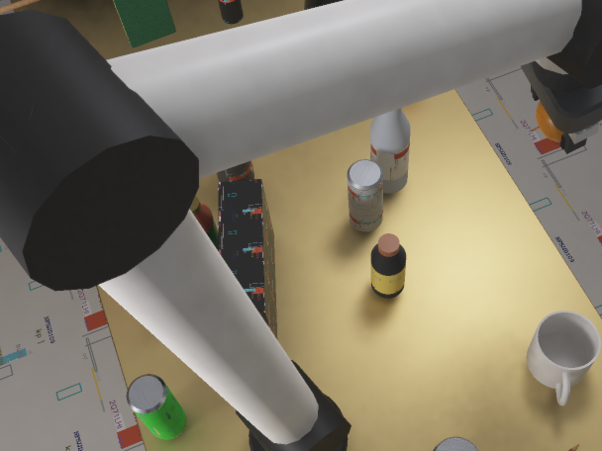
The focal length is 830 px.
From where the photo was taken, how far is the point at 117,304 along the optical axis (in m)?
1.279

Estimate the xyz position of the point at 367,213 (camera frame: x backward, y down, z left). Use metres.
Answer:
(-1.249, -0.019, -0.101)

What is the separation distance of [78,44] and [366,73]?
6.70 inches

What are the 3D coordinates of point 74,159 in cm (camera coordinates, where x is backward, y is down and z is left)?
(-37.5, -3.0, 10.3)

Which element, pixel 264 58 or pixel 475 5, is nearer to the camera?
pixel 264 58

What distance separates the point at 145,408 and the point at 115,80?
709 mm

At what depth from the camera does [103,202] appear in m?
0.402

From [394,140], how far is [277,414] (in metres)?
0.495

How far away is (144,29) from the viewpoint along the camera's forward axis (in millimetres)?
1162

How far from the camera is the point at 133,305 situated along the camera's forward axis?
55.2 centimetres

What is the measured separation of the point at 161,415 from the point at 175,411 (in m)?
0.037

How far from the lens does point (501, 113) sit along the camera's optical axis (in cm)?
243.5

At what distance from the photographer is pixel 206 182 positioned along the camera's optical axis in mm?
1375

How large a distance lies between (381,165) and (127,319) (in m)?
0.456

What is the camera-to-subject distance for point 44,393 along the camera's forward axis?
2.123 metres

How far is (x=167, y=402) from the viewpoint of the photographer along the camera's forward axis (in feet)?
3.522

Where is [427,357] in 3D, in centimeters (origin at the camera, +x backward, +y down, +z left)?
(-119.7, 19.1, -18.3)

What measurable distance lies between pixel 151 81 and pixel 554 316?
85.1 centimetres

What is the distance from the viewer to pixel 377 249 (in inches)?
45.81
